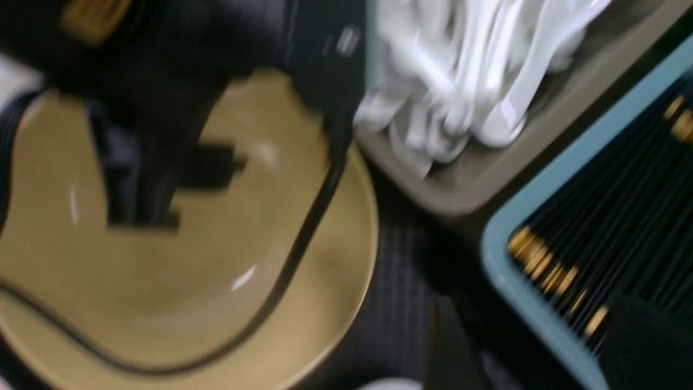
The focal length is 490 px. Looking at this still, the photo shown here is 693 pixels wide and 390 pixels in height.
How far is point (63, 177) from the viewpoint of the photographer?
0.322 metres

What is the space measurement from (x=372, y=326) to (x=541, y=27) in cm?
24.0

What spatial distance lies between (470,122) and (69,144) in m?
0.258

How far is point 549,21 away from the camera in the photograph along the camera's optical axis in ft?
1.078

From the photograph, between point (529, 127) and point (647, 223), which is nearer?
point (529, 127)

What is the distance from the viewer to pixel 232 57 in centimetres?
16.5

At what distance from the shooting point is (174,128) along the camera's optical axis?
185 millimetres

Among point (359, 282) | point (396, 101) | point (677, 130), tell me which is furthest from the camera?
point (677, 130)

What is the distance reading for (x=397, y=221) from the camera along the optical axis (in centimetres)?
37.8

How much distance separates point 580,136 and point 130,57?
270 millimetres

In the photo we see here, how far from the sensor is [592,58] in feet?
1.138

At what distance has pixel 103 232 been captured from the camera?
0.345m

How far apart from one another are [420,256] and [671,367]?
291 millimetres

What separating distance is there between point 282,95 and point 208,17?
0.143 metres

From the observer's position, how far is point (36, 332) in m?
0.297

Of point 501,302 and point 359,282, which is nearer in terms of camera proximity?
point 359,282

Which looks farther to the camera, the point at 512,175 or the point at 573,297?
the point at 573,297

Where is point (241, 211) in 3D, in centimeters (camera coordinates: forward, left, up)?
(36.0, 8.4, -0.5)

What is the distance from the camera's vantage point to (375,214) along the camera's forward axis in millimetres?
290

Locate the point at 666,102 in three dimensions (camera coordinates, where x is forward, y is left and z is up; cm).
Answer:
(41.2, -25.9, 8.5)

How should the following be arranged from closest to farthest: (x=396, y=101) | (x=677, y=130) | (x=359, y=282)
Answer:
(x=359, y=282)
(x=396, y=101)
(x=677, y=130)

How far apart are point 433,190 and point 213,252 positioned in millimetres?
167

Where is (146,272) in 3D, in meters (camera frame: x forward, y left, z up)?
(0.349, 0.148, -0.049)
